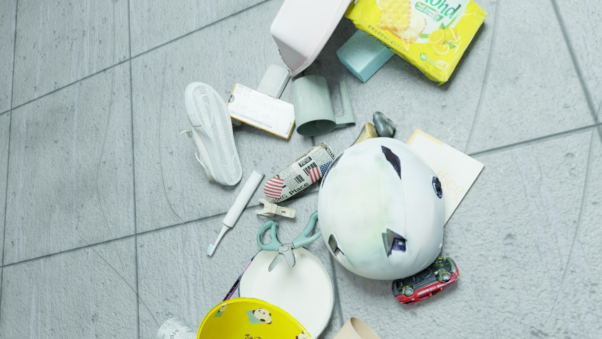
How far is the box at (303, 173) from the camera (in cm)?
87.9
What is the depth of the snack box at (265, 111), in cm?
94.7
